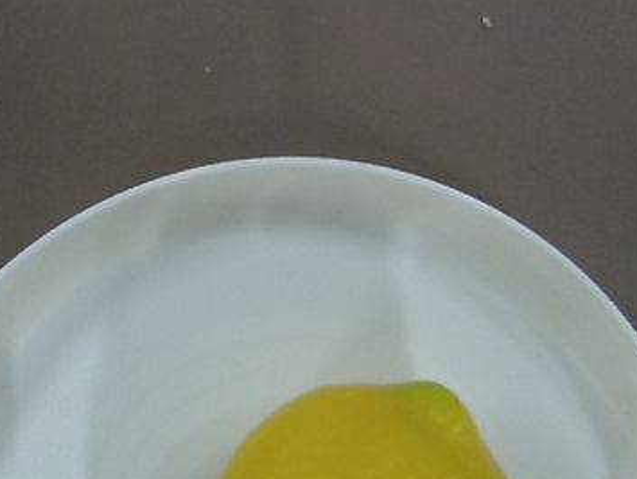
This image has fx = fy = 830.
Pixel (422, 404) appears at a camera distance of one hundred fifty-nine millimetres.
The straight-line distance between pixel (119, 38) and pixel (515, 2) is ninety-six millimetres.
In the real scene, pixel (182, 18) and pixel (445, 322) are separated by ninety-five millimetres, point to point.
